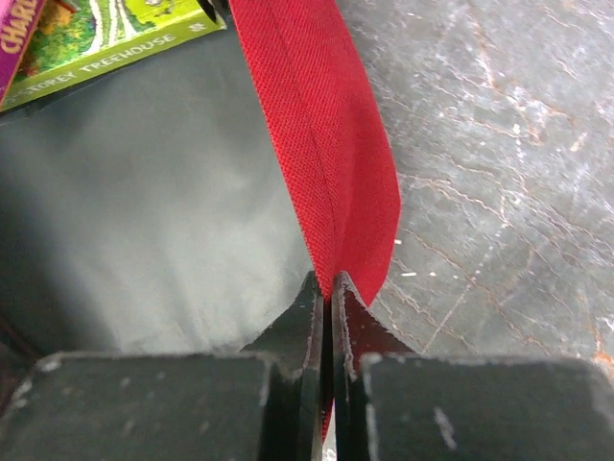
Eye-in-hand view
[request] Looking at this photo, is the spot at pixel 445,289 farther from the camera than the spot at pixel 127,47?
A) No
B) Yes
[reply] B
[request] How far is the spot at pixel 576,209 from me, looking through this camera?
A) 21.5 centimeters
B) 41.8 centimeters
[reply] A
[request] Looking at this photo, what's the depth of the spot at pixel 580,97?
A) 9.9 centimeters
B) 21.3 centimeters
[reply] B
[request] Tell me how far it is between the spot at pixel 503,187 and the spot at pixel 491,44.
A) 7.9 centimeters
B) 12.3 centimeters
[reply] A
